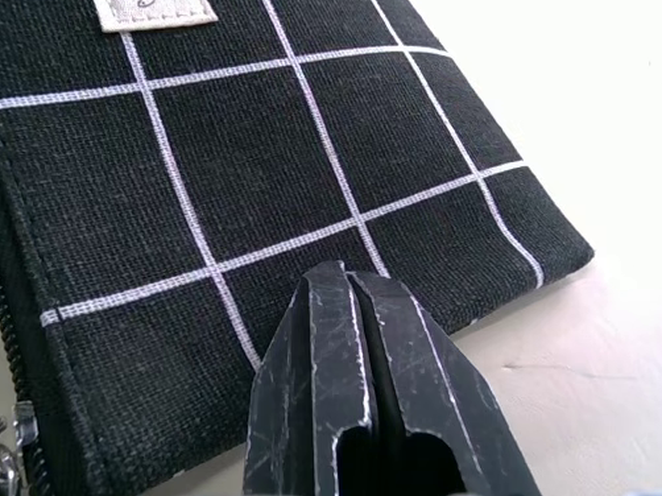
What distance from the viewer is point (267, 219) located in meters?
0.104

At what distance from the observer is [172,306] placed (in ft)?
0.296

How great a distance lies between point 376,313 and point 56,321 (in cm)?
5.1

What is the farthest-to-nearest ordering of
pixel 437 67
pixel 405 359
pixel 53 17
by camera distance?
pixel 437 67 → pixel 53 17 → pixel 405 359

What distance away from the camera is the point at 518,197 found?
0.135 meters

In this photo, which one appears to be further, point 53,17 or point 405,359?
point 53,17

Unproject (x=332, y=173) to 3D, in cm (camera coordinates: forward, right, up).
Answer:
(11.4, 0.0, 1.6)

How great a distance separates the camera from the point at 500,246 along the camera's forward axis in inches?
4.96

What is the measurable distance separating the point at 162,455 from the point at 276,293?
0.113ft

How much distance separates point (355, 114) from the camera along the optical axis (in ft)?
0.402

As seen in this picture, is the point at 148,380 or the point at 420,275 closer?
the point at 148,380

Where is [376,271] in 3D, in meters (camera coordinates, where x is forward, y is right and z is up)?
(0.112, 0.010, -0.005)

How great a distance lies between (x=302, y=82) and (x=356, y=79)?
1.5cm

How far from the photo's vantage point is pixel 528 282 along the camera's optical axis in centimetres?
12.4

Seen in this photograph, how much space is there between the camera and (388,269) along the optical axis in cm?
11.3

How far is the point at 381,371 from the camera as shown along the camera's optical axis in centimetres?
6.7

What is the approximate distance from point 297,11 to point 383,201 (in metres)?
0.053

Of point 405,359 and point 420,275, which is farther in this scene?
point 420,275

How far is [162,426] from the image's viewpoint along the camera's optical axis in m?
0.081

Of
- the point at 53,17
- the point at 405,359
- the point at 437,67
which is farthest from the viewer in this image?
the point at 437,67

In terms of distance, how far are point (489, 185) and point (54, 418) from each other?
0.350 ft

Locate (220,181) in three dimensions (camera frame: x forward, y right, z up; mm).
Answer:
(103, -22, 13)
